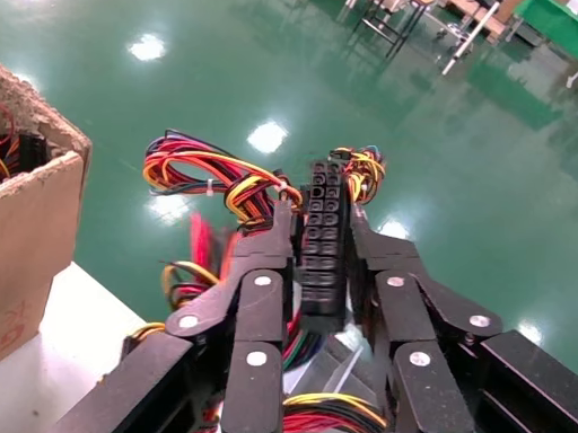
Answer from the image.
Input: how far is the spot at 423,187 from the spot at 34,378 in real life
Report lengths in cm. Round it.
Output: 249
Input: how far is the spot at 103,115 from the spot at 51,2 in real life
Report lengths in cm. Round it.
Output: 81
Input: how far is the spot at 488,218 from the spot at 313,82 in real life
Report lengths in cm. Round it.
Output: 132
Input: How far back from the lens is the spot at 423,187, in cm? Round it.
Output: 277
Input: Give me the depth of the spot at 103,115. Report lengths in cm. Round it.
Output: 207
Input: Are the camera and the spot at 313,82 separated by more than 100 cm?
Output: Yes.
